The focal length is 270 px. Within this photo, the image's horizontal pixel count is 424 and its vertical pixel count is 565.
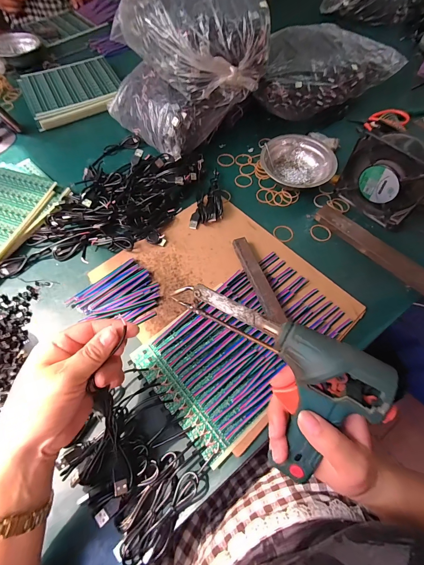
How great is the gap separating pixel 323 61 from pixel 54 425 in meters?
0.711

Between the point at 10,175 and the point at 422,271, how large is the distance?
2.254 feet

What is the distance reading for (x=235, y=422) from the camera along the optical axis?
0.321 metres

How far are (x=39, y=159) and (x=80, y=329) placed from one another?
46.9cm

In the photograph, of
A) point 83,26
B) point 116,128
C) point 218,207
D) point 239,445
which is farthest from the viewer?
point 83,26

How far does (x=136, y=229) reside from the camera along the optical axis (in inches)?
17.08

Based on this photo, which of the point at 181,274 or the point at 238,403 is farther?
the point at 181,274

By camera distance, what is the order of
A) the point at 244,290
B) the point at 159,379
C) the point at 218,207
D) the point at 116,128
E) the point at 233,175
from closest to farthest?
1. the point at 159,379
2. the point at 244,290
3. the point at 218,207
4. the point at 233,175
5. the point at 116,128

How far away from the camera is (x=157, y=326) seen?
37.7 cm

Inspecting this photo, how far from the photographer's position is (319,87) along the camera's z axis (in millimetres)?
528

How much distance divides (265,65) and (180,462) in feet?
1.895

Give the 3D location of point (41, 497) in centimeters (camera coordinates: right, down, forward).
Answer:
(-13.8, 17.4, 22.0)

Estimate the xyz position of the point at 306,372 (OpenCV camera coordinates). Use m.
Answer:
(0.072, 0.069, 0.208)

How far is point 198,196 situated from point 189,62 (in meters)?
0.191

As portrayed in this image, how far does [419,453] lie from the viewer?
116.7cm

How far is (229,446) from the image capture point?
30.8 cm

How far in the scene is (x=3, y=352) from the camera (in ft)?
1.184

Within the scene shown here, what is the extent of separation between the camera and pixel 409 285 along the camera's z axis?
1.311ft

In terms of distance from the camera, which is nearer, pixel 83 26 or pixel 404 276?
pixel 404 276

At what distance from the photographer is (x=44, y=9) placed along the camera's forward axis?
830 mm

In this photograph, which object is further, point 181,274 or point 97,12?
point 97,12

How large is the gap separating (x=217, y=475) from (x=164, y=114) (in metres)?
0.538

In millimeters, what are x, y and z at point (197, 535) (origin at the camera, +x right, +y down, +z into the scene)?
(-20, 346, 372)
